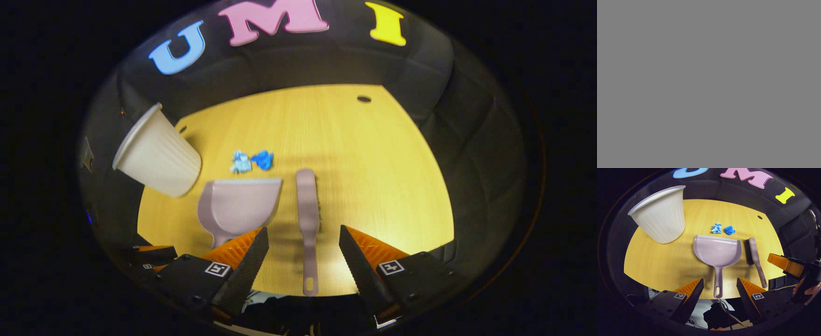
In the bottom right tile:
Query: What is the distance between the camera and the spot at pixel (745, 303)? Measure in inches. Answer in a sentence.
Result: Looking through the camera, the spot at pixel (745, 303) is about 2.6 inches away.
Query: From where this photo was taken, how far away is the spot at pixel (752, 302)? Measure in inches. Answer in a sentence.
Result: The spot at pixel (752, 302) is at a depth of 2.1 inches.
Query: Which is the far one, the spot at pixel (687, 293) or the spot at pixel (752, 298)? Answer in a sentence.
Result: Comparing how far the spot at pixel (687, 293) and the spot at pixel (752, 298) are from the camera, the farther is the spot at pixel (687, 293).
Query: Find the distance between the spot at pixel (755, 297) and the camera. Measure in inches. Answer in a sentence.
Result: The estimated depth of the spot at pixel (755, 297) from the camera is 2.3 inches.
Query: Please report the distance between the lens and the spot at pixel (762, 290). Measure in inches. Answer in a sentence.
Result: The distance from the camera to the spot at pixel (762, 290) comes out to 2.9 inches.
